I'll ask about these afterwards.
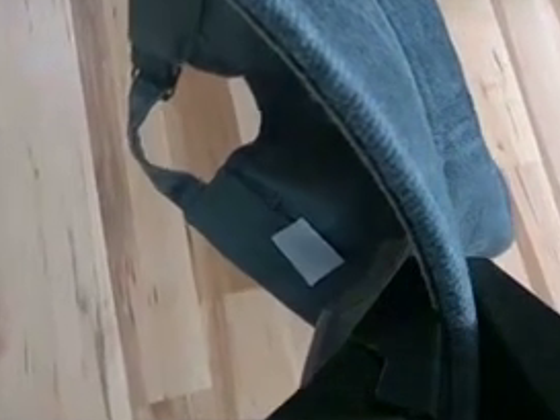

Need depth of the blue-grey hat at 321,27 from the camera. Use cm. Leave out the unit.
8.5
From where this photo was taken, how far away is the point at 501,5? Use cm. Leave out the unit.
51.9
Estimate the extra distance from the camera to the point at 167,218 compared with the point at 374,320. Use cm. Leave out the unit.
33.3
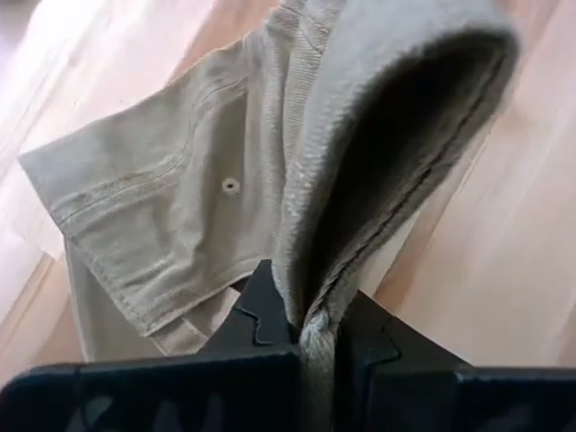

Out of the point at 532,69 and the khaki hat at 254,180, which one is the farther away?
point at 532,69
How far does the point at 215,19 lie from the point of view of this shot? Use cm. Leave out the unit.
25.6
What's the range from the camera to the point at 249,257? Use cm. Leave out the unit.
17.9
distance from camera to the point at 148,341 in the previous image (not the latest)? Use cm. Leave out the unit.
39.1
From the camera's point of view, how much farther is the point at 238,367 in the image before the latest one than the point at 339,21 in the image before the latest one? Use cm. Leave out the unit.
30.8
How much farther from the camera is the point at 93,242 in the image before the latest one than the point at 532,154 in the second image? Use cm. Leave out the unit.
16.8
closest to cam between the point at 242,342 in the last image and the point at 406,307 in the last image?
point at 242,342 in the last image
